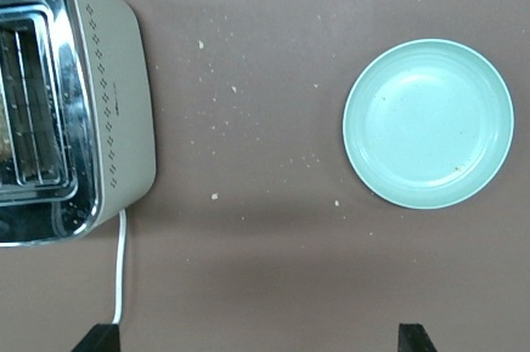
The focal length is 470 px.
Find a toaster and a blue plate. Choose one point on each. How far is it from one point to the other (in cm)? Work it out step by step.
Toaster: at (63, 64), depth ≈ 38.7 cm
Blue plate: at (428, 114), depth ≈ 56.1 cm
Gap across the image ≈ 35.3 cm
Depth gap = 56.1 - 38.7 = 17.4 cm
Distance = sqrt(gap across the image^2 + depth gap^2) = sqrt(35.3^2 + 17.4^2) = 39.4 cm
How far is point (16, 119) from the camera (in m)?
0.404
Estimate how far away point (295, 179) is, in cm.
58.1
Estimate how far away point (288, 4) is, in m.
0.553
